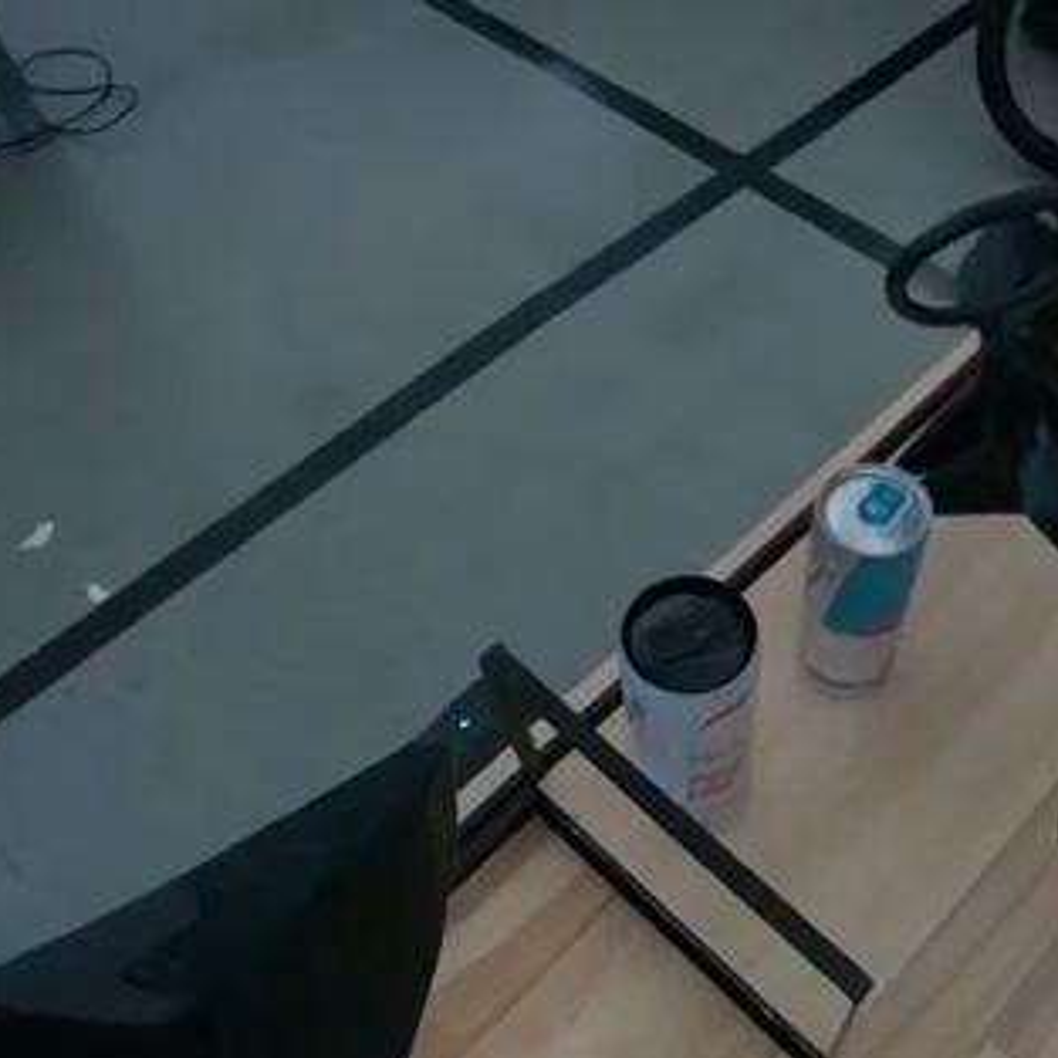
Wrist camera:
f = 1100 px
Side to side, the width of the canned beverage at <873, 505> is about 4.7 cm.
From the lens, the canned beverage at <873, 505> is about 49.1 cm away.
